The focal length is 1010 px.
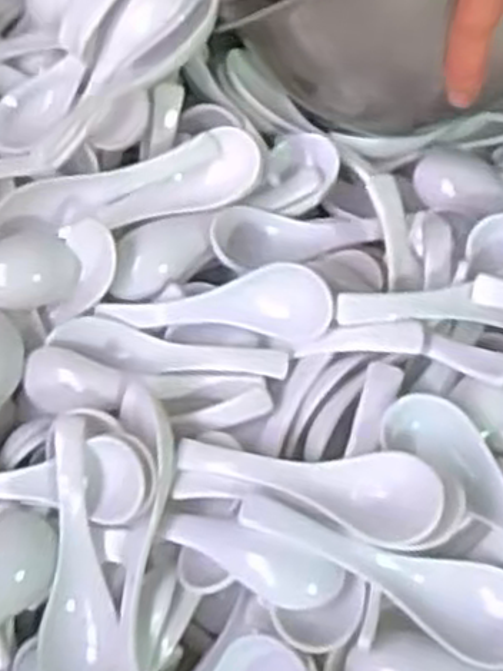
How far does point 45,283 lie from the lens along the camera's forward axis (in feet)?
1.620

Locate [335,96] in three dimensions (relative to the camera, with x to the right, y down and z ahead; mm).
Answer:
(43, -121, 510)

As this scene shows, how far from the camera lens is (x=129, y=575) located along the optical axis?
443 mm

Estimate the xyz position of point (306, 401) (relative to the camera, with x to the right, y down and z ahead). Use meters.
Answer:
(0.024, 0.028, 0.456)

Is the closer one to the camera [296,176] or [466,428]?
[466,428]

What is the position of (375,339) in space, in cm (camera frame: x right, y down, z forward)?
(5.3, 0.1, 44.8)

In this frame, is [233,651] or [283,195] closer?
[233,651]

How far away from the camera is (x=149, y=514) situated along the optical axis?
0.435 meters

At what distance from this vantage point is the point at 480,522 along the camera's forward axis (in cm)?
42.3

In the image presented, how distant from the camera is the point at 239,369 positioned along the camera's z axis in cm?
46.3

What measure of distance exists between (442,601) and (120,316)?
193 millimetres

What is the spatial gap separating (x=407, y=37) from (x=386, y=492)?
21.9 centimetres

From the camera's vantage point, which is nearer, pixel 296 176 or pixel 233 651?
pixel 233 651

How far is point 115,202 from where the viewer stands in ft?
1.638

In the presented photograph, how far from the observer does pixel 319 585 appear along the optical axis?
42.5 centimetres

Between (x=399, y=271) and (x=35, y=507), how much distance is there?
0.195m

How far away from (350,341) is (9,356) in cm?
16.1

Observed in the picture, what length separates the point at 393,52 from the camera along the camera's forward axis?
49.0 cm

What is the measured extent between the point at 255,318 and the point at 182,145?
0.109m

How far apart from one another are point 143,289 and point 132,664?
17.1 cm

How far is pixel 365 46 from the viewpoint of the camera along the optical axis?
492 mm
